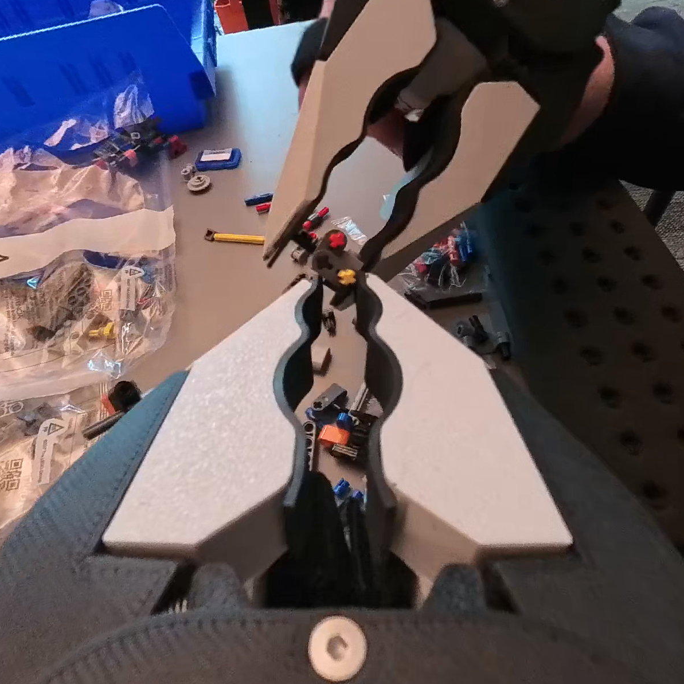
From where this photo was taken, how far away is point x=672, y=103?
10.5 in.
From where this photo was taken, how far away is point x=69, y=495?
2.8 in.
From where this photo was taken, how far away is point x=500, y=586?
2.4 in.
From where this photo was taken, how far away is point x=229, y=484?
2.8 in.
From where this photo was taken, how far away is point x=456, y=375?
3.7 in.
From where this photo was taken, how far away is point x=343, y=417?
8.7 in.
